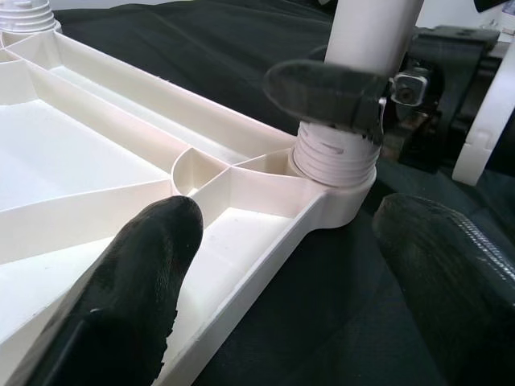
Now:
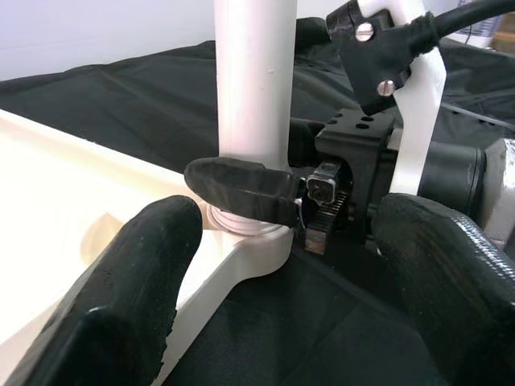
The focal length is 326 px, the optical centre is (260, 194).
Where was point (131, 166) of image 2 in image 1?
[196, 110]
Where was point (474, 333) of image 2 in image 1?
on the gripper
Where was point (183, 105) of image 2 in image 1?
[237, 56]
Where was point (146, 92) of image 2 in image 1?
[199, 39]
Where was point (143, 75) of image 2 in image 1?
[195, 21]
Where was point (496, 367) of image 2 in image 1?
on the gripper
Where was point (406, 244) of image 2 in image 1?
on the gripper
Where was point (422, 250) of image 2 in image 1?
on the gripper
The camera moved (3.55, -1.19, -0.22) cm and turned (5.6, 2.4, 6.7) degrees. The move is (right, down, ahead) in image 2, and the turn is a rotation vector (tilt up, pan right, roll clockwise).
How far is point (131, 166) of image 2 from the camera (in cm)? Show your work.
Match in image 1: (196, 110)
Lens distortion: small
With the camera's turn undone = (196, 110) rotated by (-5.6, -2.4, -6.7) degrees = (176, 151)
Disparity in x = 176 - 131 = 45 px
Pixels from centre = 176 - 260 = -84 px
Depth = (focal length * move right - pixels from centre * move ahead) / disparity = (326 * 3.55 - (-84) * (-0.22)) / 45 = (1157.3 - 18.48) / 45 = 1138.82 / 45 = 25.3 cm
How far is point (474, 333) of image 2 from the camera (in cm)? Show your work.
Match in image 1: it moves with the camera, so can't triangulate
Estimated depth ~ 5.9 cm
